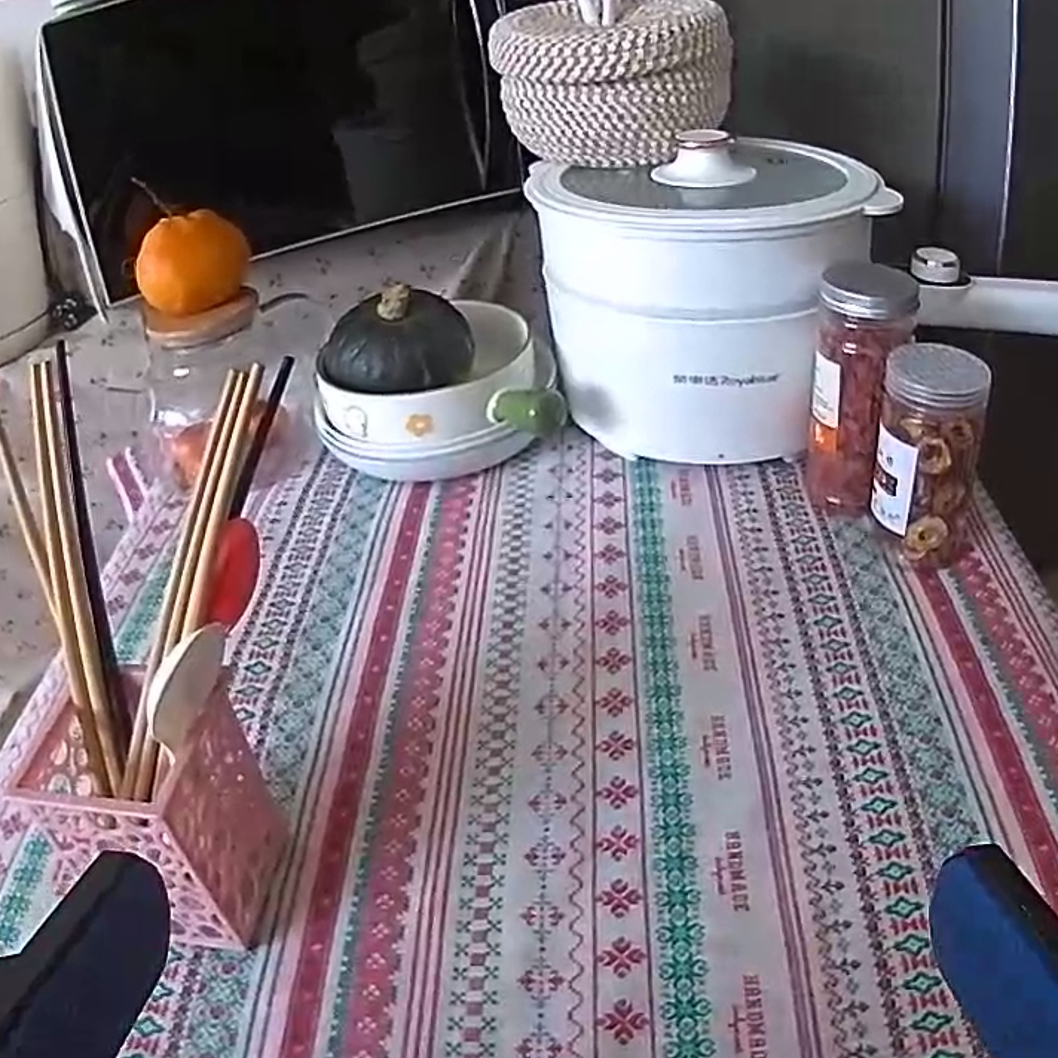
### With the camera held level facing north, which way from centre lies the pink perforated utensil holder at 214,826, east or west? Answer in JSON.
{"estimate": "west"}

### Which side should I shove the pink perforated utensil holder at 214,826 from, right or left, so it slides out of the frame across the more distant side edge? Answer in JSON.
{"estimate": "left"}

